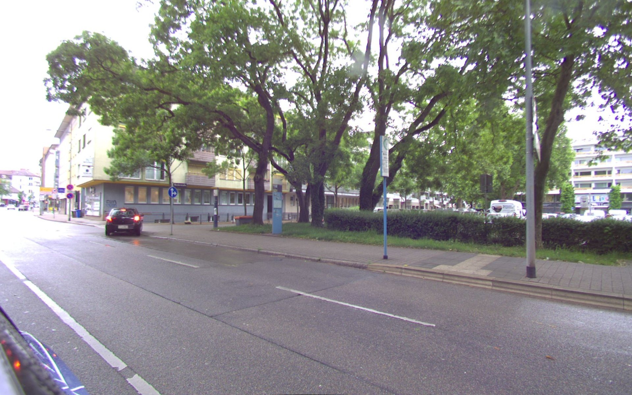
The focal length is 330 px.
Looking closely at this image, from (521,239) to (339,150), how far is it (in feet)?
30.8

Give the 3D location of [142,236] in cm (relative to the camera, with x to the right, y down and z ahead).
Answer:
(-945, 219, 1840)

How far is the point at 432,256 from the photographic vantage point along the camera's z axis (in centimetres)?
958

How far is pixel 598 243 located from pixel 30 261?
1667 centimetres

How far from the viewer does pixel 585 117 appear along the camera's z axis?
15.8m

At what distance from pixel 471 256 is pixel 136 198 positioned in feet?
111

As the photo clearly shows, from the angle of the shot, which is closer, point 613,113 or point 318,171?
point 613,113

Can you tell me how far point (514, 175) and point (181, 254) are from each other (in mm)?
54310

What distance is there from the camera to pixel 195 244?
47.4 feet

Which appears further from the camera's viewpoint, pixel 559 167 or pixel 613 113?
pixel 559 167

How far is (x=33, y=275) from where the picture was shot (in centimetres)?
696

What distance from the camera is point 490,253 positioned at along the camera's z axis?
32.3 feet

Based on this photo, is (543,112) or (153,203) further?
(153,203)

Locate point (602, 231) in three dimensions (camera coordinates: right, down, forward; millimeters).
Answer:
(9249, 1095, 10428)

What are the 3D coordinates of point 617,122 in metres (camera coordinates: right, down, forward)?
(11.47, -2.68, 12.29)

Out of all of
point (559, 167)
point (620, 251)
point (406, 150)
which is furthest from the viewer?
point (559, 167)

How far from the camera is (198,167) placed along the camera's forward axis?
3925cm

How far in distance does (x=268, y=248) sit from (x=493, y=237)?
28.0 ft

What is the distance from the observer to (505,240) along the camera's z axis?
40.6 feet

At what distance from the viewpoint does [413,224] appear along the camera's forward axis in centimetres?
1426

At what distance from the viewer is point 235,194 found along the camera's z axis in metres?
44.4

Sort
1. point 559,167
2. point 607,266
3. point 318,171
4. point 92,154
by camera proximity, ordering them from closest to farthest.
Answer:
point 607,266
point 318,171
point 92,154
point 559,167

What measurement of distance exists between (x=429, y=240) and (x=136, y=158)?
70.1ft
